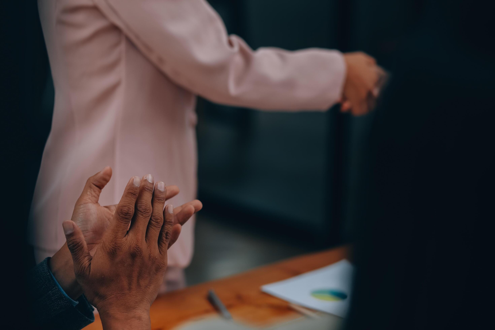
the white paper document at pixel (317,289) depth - 155 cm.
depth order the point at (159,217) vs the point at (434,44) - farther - The point at (159,217).
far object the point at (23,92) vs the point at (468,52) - The point at (23,92).
